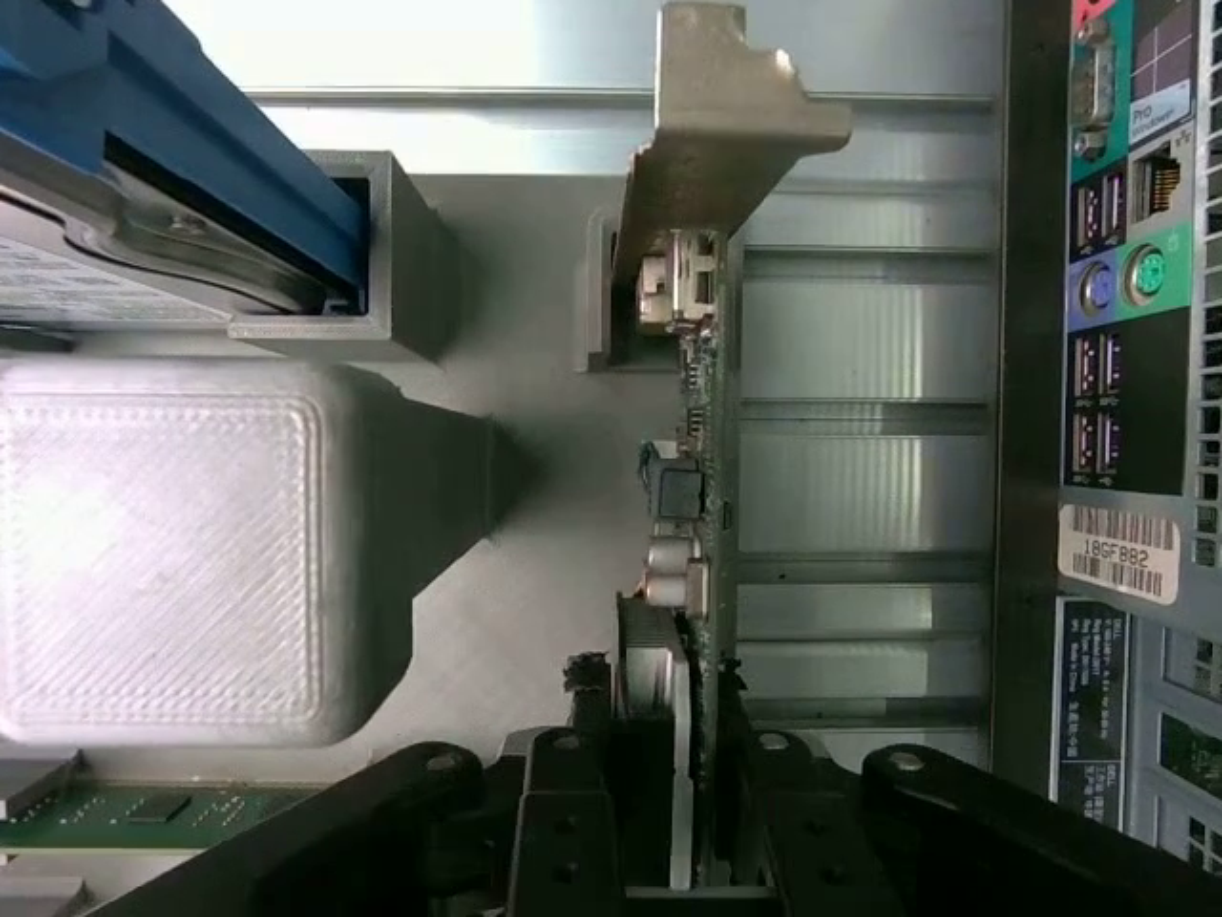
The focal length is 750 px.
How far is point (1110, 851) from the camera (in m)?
0.081
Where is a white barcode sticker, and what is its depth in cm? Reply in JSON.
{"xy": [1114, 549], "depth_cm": 16.4}
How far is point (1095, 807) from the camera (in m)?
0.186
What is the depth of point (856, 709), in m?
0.201
